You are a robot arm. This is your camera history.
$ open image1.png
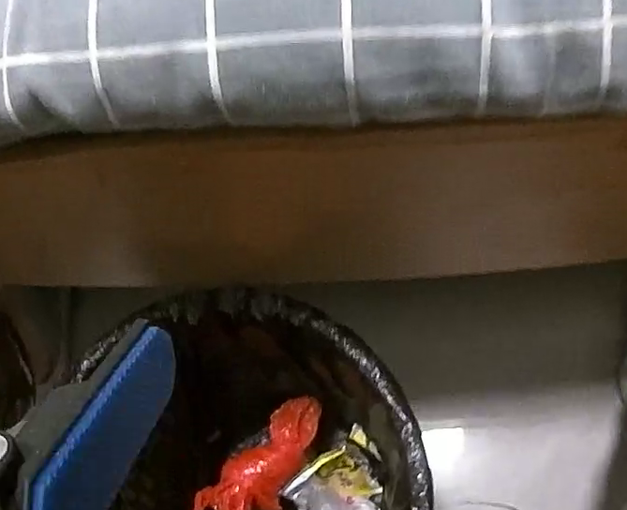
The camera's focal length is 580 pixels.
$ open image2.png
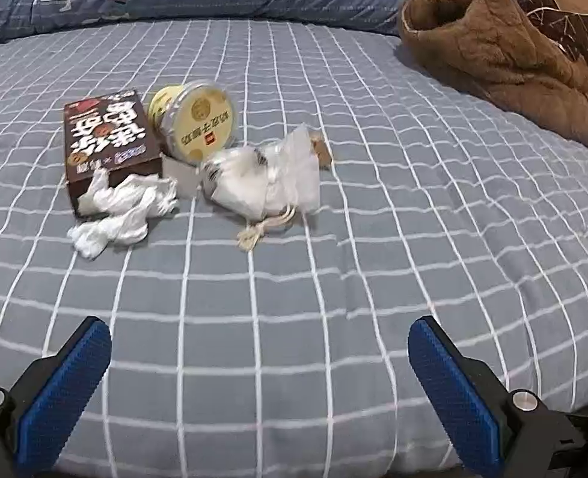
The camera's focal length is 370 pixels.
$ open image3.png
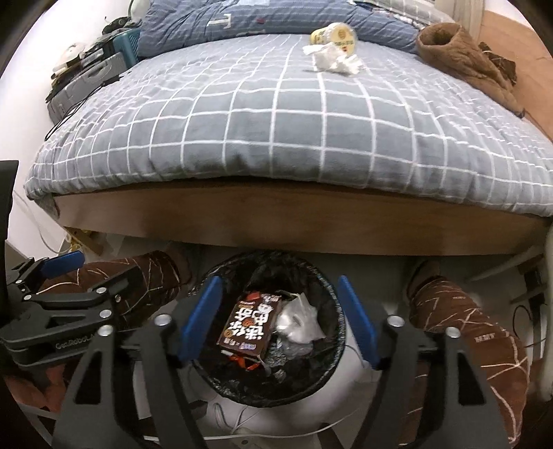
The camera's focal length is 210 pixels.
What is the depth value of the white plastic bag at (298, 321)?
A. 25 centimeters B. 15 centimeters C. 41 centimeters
C
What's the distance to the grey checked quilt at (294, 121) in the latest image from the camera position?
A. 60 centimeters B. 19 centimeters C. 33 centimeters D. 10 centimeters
B
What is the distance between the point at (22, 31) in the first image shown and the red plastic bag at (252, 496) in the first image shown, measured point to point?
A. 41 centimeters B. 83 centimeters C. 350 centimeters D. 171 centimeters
A
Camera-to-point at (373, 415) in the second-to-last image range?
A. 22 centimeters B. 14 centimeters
A
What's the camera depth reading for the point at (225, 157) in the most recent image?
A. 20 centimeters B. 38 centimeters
A
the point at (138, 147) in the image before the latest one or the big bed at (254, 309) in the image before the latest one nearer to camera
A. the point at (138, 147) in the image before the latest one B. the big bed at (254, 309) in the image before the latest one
B
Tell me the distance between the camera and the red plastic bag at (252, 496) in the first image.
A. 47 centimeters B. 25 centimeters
A
